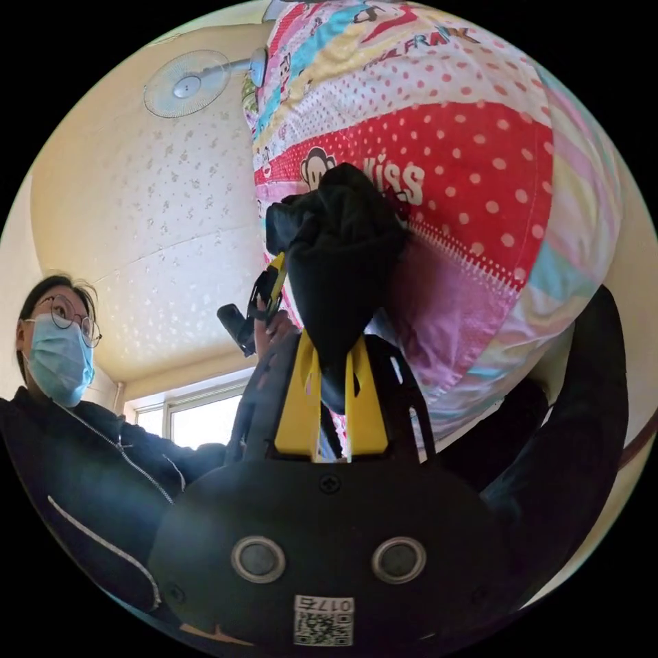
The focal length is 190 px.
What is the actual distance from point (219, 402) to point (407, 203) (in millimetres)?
2372

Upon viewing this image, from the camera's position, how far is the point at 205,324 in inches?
68.08

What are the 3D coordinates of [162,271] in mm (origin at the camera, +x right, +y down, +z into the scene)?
(-1408, -538, 1189)

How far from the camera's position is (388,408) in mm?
72

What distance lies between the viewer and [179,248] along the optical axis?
1.151 meters

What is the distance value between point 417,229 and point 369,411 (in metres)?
0.149

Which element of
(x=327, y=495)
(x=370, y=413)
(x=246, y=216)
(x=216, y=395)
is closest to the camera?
(x=327, y=495)

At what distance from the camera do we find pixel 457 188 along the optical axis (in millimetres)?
85

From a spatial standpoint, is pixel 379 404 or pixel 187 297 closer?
pixel 379 404

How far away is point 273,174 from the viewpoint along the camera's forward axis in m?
0.613

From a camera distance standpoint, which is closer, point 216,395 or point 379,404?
point 379,404

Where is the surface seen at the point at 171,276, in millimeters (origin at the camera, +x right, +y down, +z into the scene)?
(-1348, -505, 1260)

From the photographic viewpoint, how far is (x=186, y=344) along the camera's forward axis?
1761 mm

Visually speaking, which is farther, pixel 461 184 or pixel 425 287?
pixel 425 287

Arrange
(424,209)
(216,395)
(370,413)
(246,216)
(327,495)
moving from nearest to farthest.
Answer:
(327,495), (370,413), (424,209), (246,216), (216,395)

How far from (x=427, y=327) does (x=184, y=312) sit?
6.679ft

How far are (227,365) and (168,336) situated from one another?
740 millimetres

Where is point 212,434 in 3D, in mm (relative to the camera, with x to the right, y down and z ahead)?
(-1236, 1033, 1639)

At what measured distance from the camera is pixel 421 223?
13.0 cm

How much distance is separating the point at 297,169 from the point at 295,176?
32mm

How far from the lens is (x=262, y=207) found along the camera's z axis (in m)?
1.074

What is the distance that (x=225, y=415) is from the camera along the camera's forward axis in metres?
1.815

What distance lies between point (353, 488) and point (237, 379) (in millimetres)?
2276
